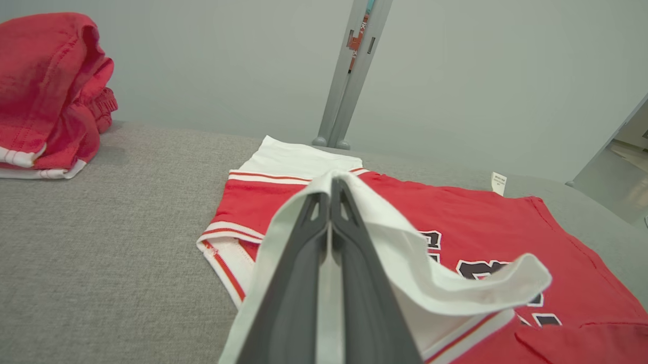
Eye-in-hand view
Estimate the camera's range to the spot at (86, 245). Roughly 6.4 in from the viewpoint.
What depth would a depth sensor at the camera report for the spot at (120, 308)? Close to 5.5 in.
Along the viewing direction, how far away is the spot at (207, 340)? Depth: 5.5 in.
